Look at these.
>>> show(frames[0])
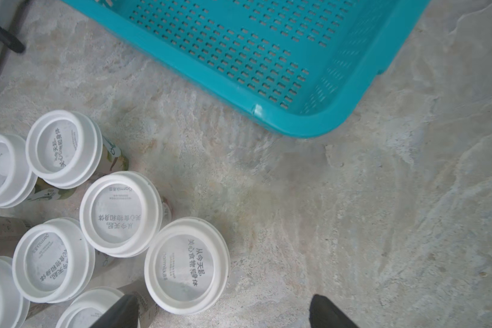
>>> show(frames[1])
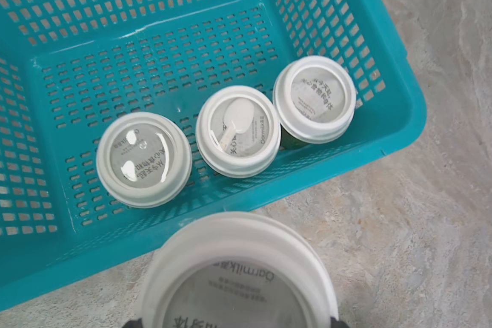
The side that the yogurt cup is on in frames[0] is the left.
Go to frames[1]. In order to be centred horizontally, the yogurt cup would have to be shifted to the right.
